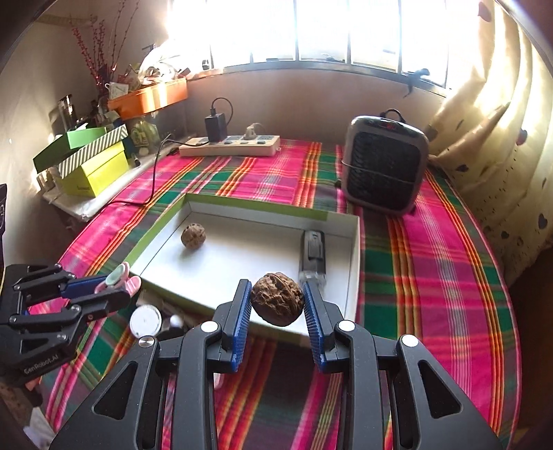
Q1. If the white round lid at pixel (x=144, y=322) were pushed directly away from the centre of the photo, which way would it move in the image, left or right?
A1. left

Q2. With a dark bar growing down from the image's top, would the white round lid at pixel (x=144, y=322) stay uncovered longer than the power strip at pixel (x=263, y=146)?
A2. yes

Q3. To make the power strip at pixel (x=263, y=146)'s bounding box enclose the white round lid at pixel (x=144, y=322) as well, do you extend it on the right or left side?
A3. left

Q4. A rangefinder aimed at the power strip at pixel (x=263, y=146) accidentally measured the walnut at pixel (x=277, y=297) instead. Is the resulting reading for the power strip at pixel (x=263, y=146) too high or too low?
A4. too low

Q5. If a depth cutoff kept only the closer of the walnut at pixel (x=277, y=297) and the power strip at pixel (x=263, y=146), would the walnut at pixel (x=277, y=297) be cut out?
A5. no

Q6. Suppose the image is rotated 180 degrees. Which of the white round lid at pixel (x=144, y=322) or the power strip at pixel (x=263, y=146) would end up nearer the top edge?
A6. the white round lid

